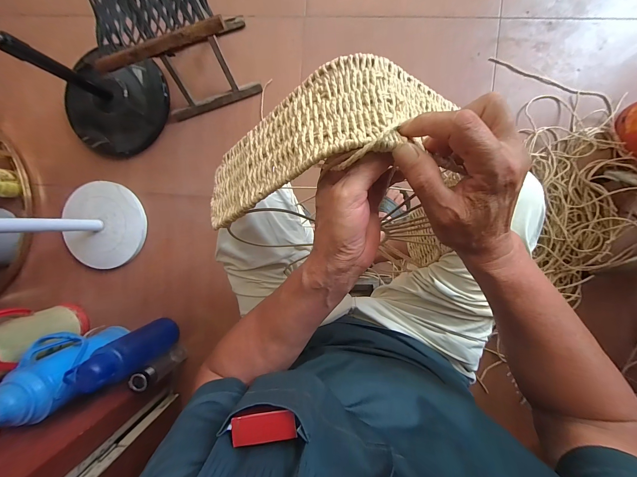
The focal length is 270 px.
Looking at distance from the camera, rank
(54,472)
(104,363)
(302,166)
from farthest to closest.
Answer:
1. (104,363)
2. (54,472)
3. (302,166)

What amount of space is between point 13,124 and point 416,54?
4.556ft

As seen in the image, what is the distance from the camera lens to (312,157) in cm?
23.2

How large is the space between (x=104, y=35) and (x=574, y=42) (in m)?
1.26

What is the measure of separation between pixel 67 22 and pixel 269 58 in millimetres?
773

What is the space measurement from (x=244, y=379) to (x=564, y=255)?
0.92 m

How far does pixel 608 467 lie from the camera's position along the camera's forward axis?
8.76 inches

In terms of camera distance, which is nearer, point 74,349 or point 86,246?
point 74,349

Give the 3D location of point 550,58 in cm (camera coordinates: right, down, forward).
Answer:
(68.6, -53.5, 79.2)

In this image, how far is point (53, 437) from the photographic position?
58.5cm

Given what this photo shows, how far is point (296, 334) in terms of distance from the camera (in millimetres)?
296

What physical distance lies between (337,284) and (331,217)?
0.234 ft

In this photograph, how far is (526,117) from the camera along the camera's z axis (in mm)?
788

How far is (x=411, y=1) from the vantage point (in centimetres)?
81.8

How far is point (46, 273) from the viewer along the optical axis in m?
0.97

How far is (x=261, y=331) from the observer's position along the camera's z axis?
1.006 feet

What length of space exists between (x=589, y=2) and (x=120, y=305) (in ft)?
5.74

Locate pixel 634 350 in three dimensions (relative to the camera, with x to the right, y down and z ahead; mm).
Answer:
(938, 332, 795)

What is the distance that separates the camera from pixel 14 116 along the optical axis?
94.0 centimetres

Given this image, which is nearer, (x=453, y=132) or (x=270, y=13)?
(x=453, y=132)

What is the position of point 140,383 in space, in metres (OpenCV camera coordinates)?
(-0.506, 0.412, 0.758)

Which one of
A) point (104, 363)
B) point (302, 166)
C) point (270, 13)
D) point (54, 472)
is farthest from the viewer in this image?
point (270, 13)

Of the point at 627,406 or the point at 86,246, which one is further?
the point at 86,246
